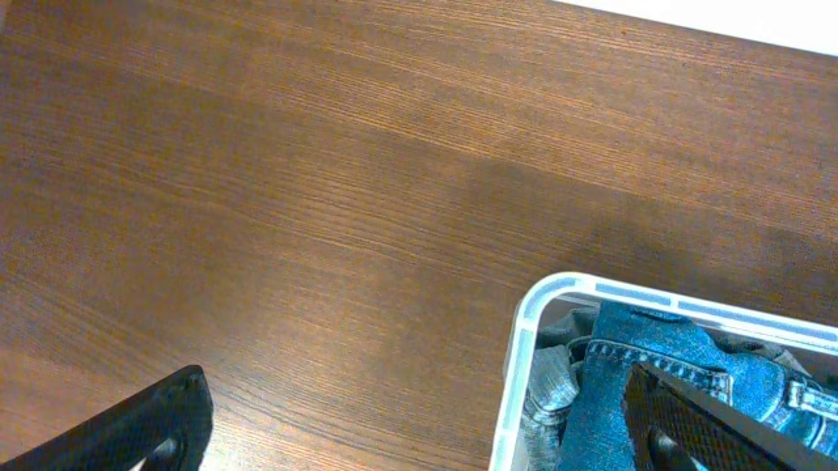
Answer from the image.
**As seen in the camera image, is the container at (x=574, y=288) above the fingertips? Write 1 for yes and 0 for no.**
1.

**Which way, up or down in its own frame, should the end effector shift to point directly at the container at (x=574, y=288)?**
The gripper should go down.

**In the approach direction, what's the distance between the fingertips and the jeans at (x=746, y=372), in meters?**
The jeans at (x=746, y=372) is 0.101 meters ahead.

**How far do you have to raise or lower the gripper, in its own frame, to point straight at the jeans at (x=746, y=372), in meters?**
You'd move 0.093 meters down.

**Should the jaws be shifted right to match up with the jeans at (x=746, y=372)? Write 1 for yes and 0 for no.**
1

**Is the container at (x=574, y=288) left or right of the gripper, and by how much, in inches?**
That's 3.2 inches to the right.

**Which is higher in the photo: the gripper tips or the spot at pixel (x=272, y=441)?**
In the photo, the gripper tips appear higher than the spot at pixel (x=272, y=441).

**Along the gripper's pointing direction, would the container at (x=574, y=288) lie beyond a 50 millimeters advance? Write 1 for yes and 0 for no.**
1

